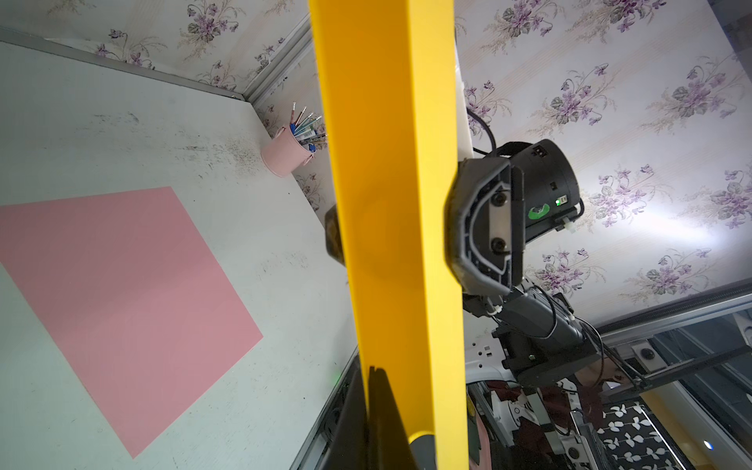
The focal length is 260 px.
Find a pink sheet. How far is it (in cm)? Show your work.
Location: (113, 268)
Edges: (67, 199), (200, 395)
Apparent size = √((200 − 67)² + (395 − 199)²) = 237 px
Actual size ≈ 29.7 cm
Depth = focal length × actual size ÷ apparent size = 260 × 29.7 ÷ 237 = 32.6 cm
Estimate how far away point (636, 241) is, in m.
0.62
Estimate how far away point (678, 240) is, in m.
0.59
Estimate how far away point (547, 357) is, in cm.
40.6
